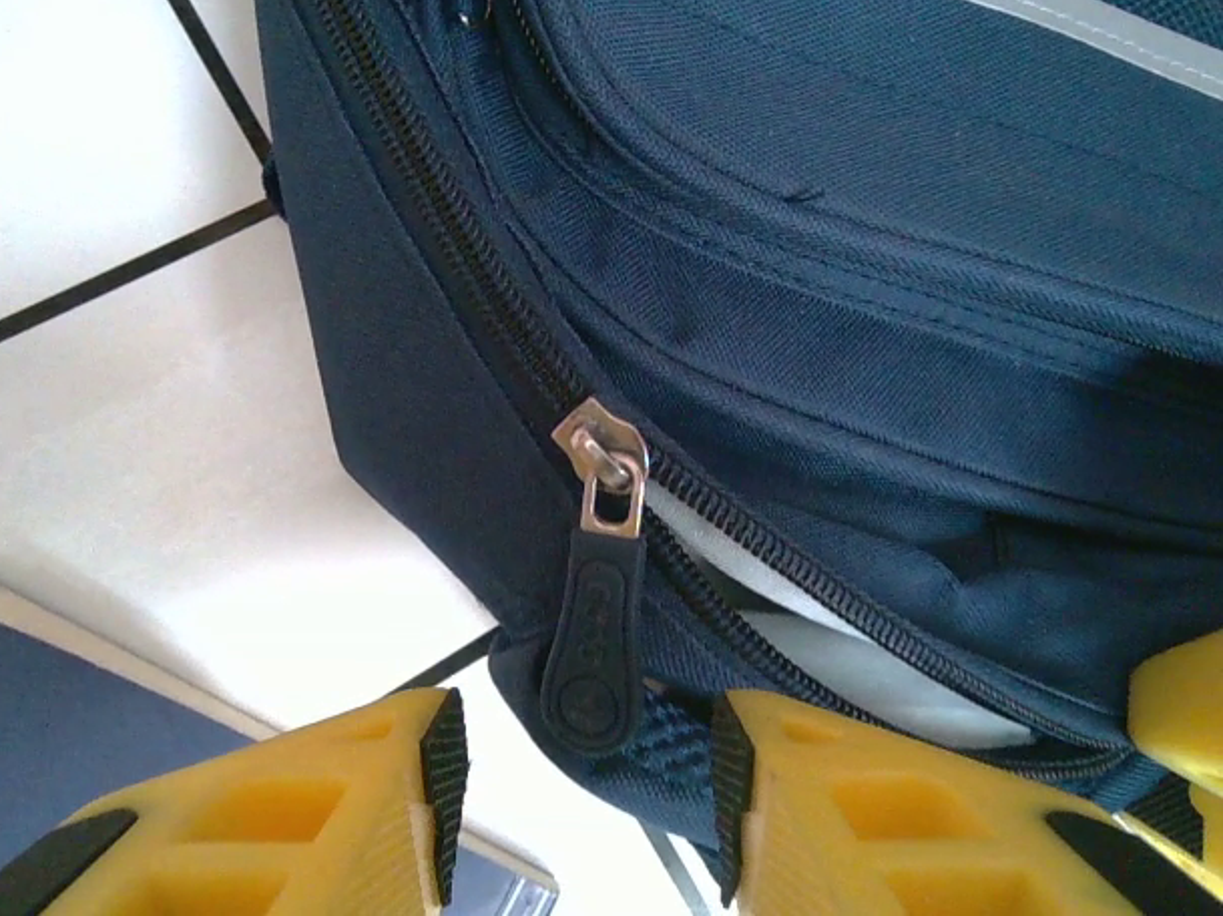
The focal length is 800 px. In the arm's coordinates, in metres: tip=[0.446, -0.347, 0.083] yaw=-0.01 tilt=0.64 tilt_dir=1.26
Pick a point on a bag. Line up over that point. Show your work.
Bag: pixel (766, 298)
Going straight down, the gripper lands at: (560, 701)
Offset right in the image ≈ 0.044 m
Offset up in the image ≈ 0.069 m
Image right, in the arm's axes = (cos(yaw), sin(yaw)) = (cos(-0.01), sin(-0.01)) = (1.000, -0.010)
Image up, in the arm's axes = (-sin(yaw), cos(yaw)) = (0.010, 1.000)
Move = offset right * image right + offset up * image up = 0.044 * (1.000, -0.010) + 0.069 * (0.010, 1.000) = (0.045, 0.069) m
Goal = tip + move = (0.446, -0.347) + (0.045, 0.069) = (0.491, -0.278) m
Length of the move = sqrt(0.045^2 + 0.069^2) = 0.082 m
Already lined up (within 0.02 m)? 0.082 >= 0.02, so no
